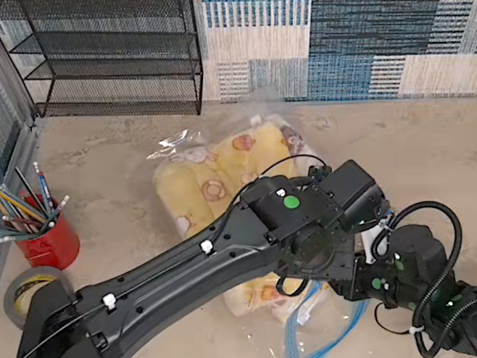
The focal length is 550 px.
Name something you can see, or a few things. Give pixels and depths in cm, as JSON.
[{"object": "black wire mesh shelf", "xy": [81, 29], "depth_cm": 111.5}]
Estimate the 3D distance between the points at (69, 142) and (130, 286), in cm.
79.6
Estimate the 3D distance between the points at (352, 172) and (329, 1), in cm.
57.3
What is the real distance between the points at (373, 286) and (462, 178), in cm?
44.1
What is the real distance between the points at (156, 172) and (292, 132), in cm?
27.8
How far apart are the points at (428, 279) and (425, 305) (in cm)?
3.4
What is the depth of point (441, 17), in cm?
110.7
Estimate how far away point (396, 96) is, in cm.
125.9
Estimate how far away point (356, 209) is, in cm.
60.0
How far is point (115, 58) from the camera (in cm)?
116.7
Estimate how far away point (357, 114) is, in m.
1.221
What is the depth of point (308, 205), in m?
0.539
